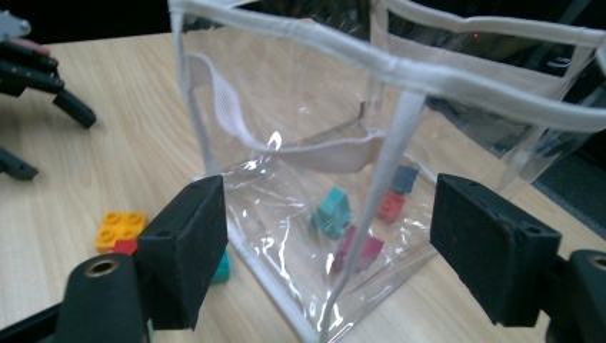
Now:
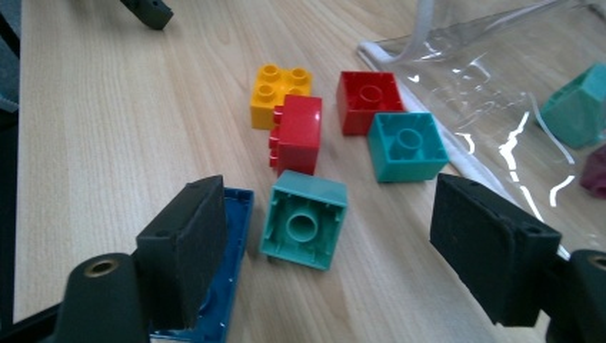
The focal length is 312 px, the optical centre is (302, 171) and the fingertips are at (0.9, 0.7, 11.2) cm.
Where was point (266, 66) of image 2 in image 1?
[109, 214]
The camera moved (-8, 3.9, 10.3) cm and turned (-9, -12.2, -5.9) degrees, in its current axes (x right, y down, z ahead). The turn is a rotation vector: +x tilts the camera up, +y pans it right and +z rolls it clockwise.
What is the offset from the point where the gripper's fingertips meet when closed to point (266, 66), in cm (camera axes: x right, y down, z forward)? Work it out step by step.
In image 1: (109, 214)
Lens distortion: small
Without the rotation = (109, 214) rotated by (9, 12.2, 5.9) degrees = (191, 148)
Shift in y = 148 - 66 = 82 px
Pixels from centre = 148 - 171 = -23 px
Depth = (focal length * move down - pixels from centre * move ahead) / shift = (312 * 3.9 - (-23) * 10.3) / 82 = (1216.8 - (-236.9)) / 82 = 1453.7 / 82 = 17.7 cm
Right of the camera = (x - centre x) * depth / focal length = (266 - 302) * 17.7 / 312 = -2.0 cm
Down from the camera = (y - centre y) * depth / focal length = (66 - 171) * 17.7 / 312 = -6.0 cm
Offset = (right, down, depth) - fingertips = (-2.0, -6.0, 17.7) - (0.9, 0.7, 11.2) = (-2.9, -6.7, 6.5) cm
Between the fingers? no
